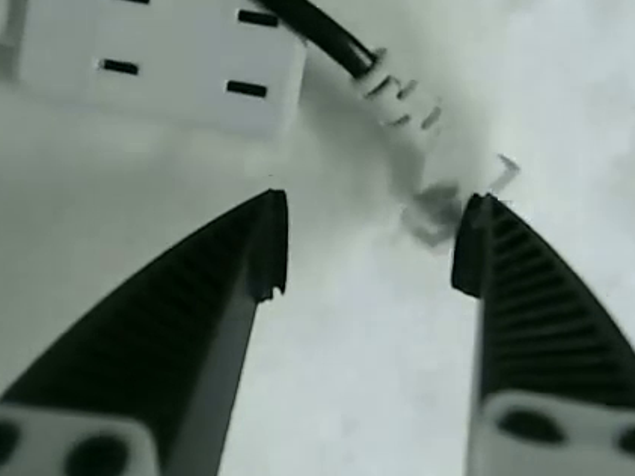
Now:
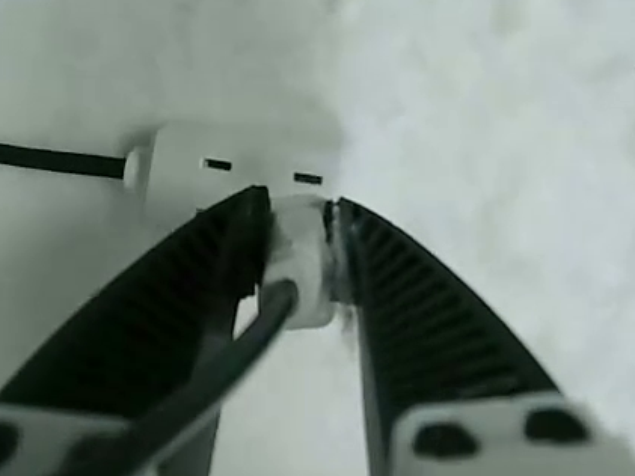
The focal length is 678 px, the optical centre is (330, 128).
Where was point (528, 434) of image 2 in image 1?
on the gripper
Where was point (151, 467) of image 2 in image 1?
on the gripper
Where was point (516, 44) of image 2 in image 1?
[519, 26]
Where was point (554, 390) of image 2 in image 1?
on the gripper
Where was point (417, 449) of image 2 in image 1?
on the gripper
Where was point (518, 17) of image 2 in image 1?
out of view
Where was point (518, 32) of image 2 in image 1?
[526, 12]
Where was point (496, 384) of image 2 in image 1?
on the gripper
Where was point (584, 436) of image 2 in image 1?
on the gripper
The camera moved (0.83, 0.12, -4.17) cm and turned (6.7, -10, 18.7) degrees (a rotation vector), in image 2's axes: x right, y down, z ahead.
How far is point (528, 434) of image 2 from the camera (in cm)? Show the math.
In image 1: it moves with the camera, so can't triangulate
Depth ≈ 7.7 cm
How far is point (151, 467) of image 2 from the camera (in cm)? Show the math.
In image 1: it moves with the camera, so can't triangulate
Depth ≈ 7.3 cm
